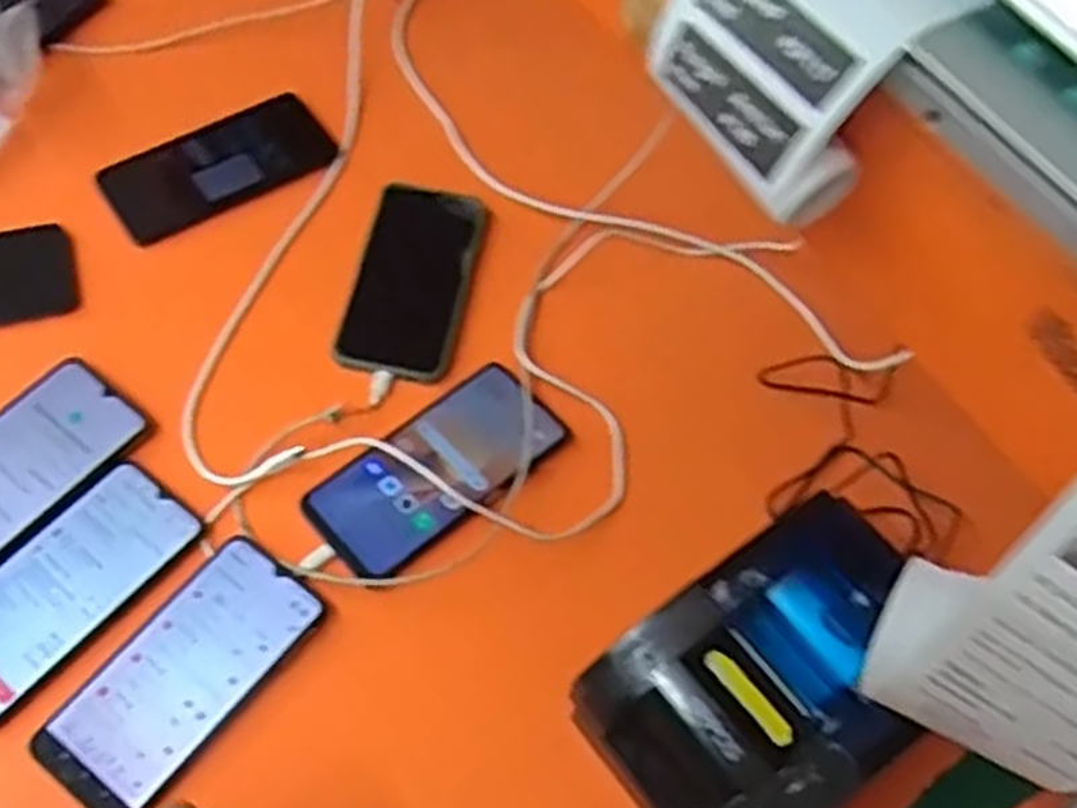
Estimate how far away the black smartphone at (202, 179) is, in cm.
75.8
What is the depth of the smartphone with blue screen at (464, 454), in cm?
64.6
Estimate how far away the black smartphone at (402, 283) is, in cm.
71.6
